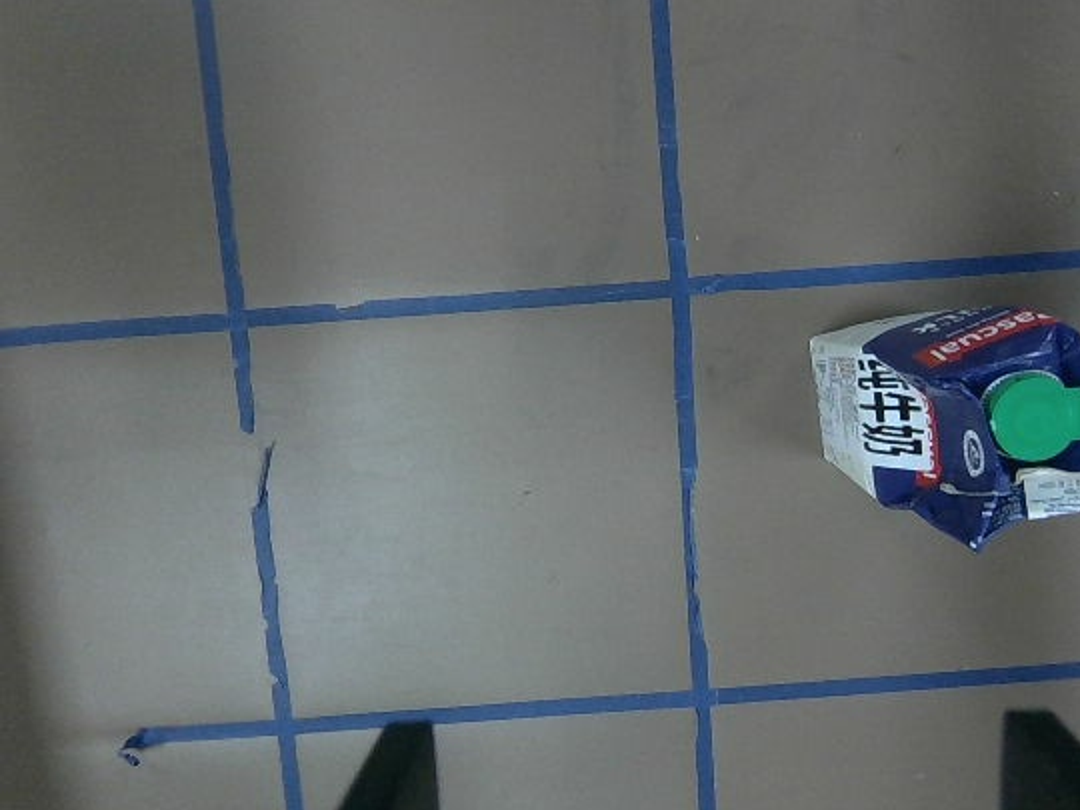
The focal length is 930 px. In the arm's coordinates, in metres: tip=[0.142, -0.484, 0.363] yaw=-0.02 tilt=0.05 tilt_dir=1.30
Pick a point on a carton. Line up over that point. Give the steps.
Carton: pixel (963, 431)
Where the gripper would land: (659, 462)
Offset right in the picture ~ 0.110 m
Offset up in the picture ~ 0.032 m
Picture right, in the arm's axes = (cos(yaw), sin(yaw)) = (cos(-0.02), sin(-0.02)) = (1.000, -0.020)
Picture up, in the arm's axes = (-sin(yaw), cos(yaw)) = (0.020, 1.000)
Move = offset right * picture right + offset up * picture up = 0.110 * (1.000, -0.020) + 0.032 * (0.020, 1.000) = (0.111, 0.030) m
Goal = tip + move = (0.142, -0.484) + (0.111, 0.030) = (0.253, -0.454) m
Distance to move = sqrt(0.111**2 + 0.030**2) = 0.115 m
Already lined up (within 0.02 m)? 0.115 >= 0.02, so no
